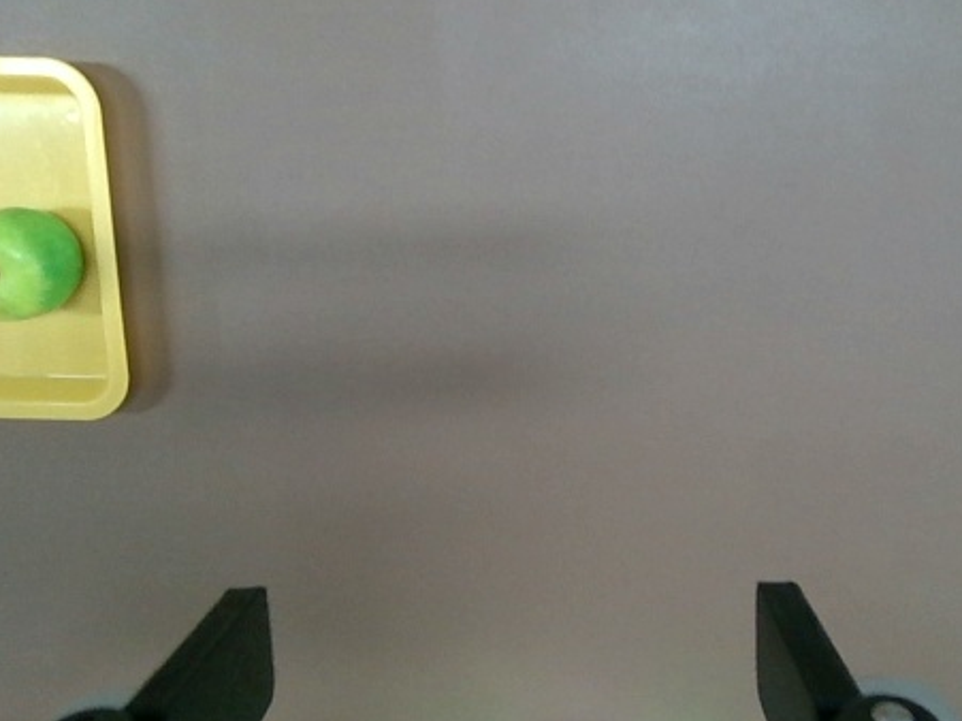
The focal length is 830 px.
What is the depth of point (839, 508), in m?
0.645
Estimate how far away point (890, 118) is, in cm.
57.5
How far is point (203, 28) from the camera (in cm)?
57.6
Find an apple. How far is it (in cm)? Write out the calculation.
Pixel: (11, 259)
Edges: (1, 209), (23, 317)
Size in pixels = √((23 - 1)² + (317 - 209)²) = 110 px
Actual size ≈ 7.5 cm
Depth = focal length · actual size / size in pixels = 830 · 7.5 / 110 = 56.6 cm
